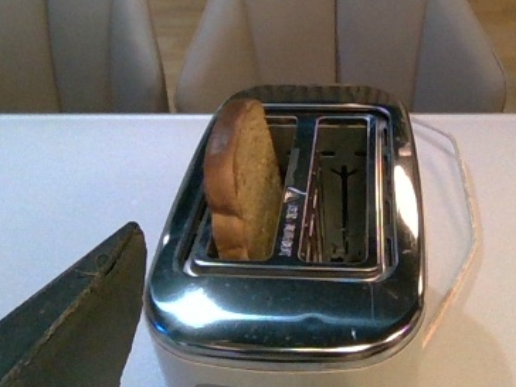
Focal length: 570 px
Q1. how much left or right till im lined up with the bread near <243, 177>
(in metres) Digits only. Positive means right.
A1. -0.060

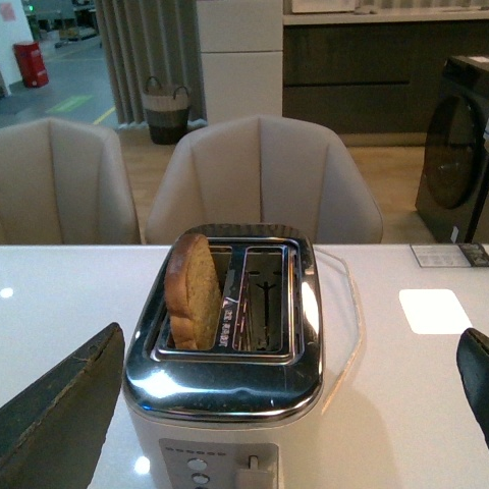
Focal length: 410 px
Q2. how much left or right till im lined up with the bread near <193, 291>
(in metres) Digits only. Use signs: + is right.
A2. -0.060

